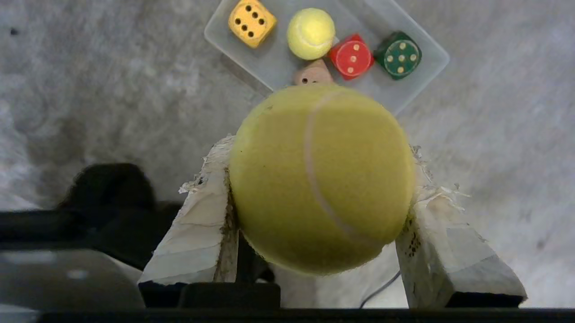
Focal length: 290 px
The image puts the yellow die at pixel (252,22) at a depth of 36.6 centimetres.
Comparing the surface at (177,168) and the dark green die at pixel (397,54), the more distant object is the surface at (177,168).
The camera sees the red die at pixel (351,57) at a depth of 37.9 centimetres.
The straight-line distance between the peach die at pixel (312,74) and the dark green die at pixel (397,54) is 11.3 centimetres.
